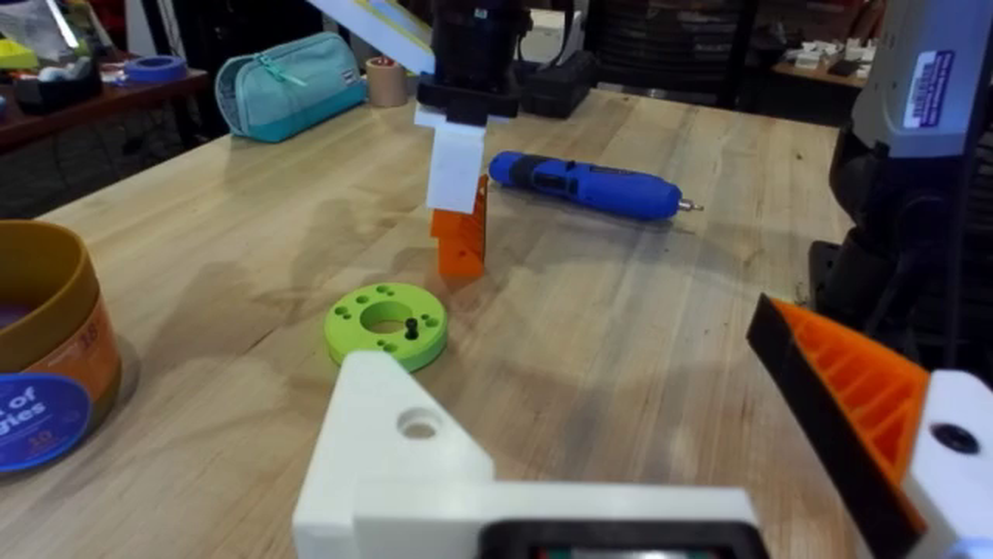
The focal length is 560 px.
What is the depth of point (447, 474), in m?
0.10
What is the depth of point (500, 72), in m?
0.35
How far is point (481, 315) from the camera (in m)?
0.45
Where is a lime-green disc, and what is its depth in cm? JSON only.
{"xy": [366, 319], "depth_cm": 42.6}
